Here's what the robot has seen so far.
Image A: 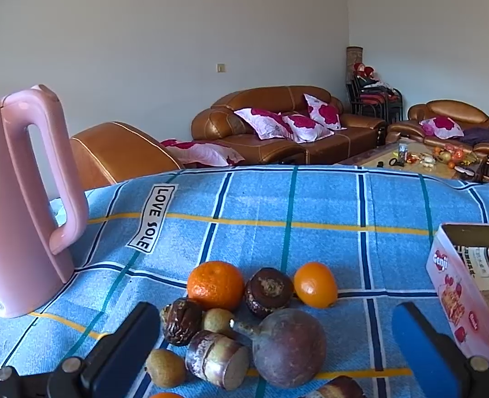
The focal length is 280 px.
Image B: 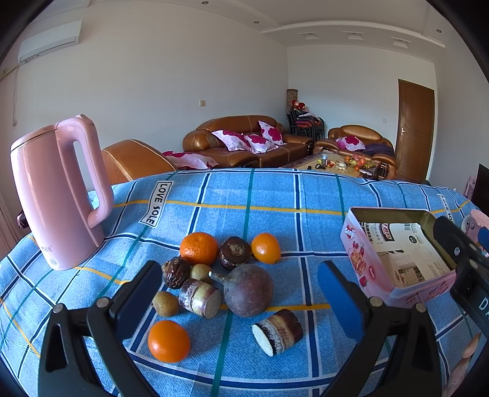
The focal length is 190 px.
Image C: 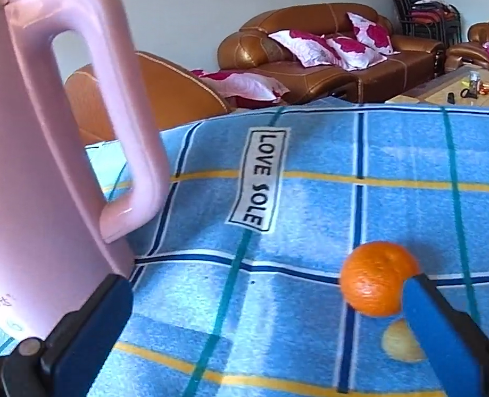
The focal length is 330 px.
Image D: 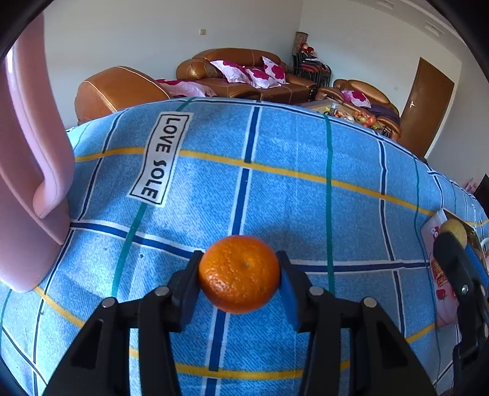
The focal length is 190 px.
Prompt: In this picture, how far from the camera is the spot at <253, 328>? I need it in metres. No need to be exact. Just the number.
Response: 0.10

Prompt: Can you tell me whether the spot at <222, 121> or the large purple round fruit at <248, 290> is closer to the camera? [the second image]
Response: large purple round fruit at <248, 290>

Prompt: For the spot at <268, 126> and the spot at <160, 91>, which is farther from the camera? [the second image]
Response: spot at <268, 126>

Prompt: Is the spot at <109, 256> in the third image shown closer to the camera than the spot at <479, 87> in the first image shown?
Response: yes

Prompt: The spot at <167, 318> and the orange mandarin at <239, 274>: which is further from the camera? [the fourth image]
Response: orange mandarin at <239, 274>

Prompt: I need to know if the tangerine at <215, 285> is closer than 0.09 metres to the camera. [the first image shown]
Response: no

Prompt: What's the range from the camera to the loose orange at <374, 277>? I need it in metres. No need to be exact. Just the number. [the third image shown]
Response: 0.16

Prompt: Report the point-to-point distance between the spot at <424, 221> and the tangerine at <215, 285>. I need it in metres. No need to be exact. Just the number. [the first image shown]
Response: 0.23

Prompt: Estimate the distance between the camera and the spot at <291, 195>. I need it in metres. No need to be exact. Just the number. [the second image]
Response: 0.30

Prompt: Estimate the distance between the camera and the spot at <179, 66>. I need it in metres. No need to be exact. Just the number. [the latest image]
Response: 1.68

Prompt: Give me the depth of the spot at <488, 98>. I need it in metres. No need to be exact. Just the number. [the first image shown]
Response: 2.57

